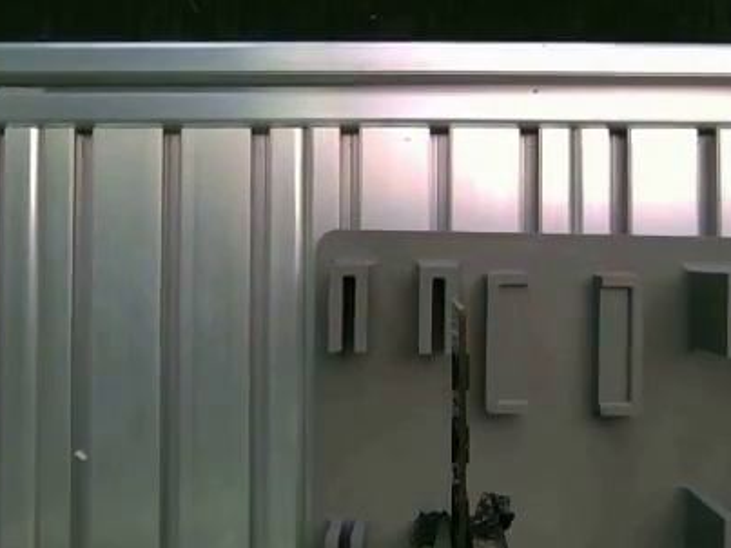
Input: How far is the spot at pixel (68, 423) from where the picture was taken? I need it in mm.
Output: 326
Input: From where this photo was taken, how far away is the tray @ (557, 485)? I need it in mm.
Output: 307
Input: Work out how far the spot at pixel (690, 169) is from the camera's viewpoint. I need it in mm.
Output: 305
Input: the depth at the spot at pixel (595, 518)? I need it in mm.
Output: 306
Input: Tell me the distance between the camera and the spot at pixel (205, 207). I need it in mm.
Output: 319
